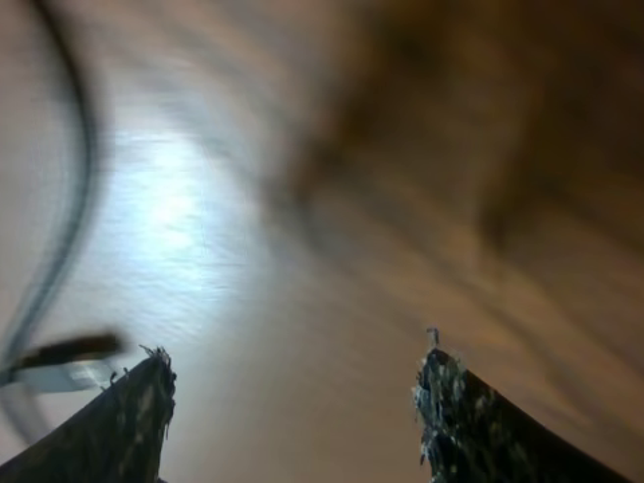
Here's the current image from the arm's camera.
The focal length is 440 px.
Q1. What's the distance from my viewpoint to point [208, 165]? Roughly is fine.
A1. 5 in

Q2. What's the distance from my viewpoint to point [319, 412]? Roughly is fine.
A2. 6 in

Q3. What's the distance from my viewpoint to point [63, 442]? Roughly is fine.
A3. 2 in

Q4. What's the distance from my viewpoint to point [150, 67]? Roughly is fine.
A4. 4 in

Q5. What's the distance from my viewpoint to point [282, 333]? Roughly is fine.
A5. 6 in

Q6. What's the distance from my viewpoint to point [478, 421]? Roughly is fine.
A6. 3 in

